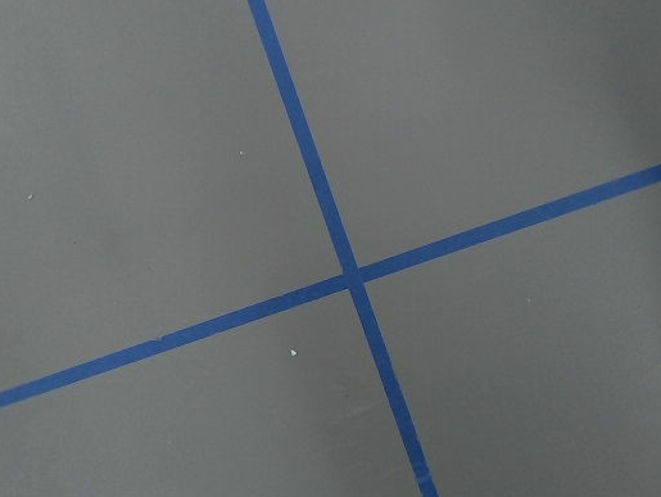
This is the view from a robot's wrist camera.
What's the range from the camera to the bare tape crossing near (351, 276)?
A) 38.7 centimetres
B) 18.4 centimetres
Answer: A
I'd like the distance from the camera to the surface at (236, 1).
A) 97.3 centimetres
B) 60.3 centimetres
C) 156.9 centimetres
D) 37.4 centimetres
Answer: D
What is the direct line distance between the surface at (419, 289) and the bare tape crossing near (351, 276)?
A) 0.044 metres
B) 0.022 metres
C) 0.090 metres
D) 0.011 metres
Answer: A
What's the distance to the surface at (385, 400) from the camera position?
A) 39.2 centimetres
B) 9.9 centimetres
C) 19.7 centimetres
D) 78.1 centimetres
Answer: A
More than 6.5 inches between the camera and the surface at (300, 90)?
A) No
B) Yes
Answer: B
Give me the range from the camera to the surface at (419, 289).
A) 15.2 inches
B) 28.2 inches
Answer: A
